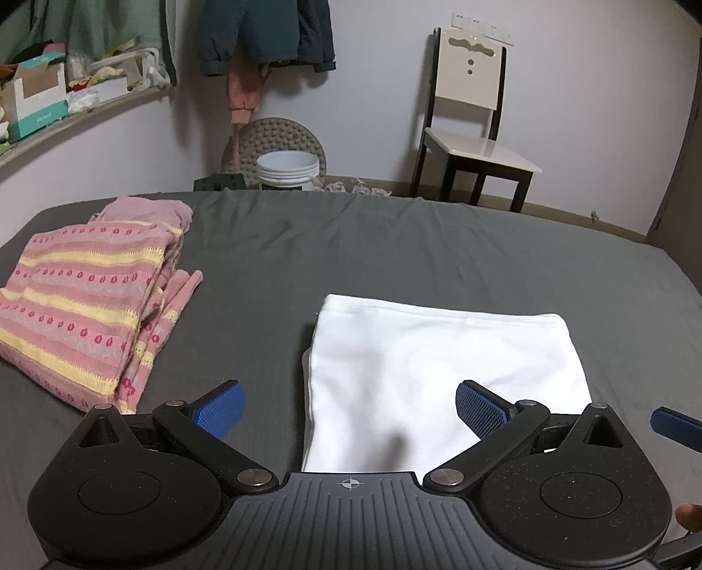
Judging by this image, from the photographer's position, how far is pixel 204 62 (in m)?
0.726

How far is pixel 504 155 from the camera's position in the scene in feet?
3.808

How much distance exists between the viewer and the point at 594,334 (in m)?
0.308

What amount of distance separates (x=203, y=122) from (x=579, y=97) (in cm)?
199.8

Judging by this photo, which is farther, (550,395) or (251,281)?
(251,281)

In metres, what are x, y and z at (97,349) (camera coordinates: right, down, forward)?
(-0.178, 0.031, 0.181)

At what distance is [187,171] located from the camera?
121.8 cm

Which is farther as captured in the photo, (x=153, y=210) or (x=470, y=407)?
(x=153, y=210)

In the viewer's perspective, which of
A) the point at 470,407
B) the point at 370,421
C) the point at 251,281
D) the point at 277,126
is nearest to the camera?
the point at 470,407

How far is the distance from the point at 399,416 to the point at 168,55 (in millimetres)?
1251

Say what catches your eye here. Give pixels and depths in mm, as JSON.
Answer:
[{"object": "grey bed", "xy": [395, 246], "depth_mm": 389}]

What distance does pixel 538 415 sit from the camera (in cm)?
8.4

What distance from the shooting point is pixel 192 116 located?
3.718 feet

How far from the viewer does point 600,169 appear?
150.2 cm

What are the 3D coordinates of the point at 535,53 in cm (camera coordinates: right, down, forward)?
(94.5, -128.3, 109.3)

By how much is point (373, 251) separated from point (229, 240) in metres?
0.171

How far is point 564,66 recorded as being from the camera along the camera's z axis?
111.2 centimetres
